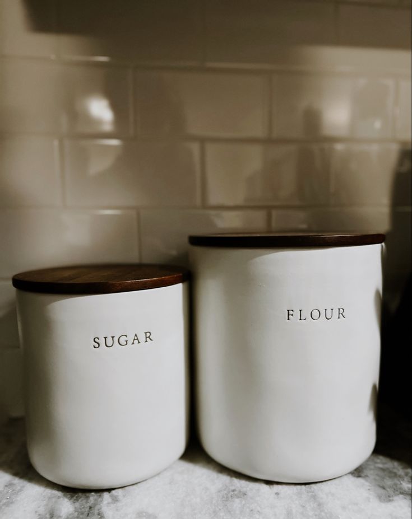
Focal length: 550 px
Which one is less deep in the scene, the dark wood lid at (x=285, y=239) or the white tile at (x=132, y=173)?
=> the dark wood lid
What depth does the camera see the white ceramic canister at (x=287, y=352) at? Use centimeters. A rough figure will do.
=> roughly 47 centimeters
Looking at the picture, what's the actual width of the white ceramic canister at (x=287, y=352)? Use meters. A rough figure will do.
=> roughly 0.16 meters
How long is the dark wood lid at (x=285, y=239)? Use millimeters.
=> roughly 164 millimeters
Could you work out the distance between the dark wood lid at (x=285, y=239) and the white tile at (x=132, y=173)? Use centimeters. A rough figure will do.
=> roughly 23 centimeters
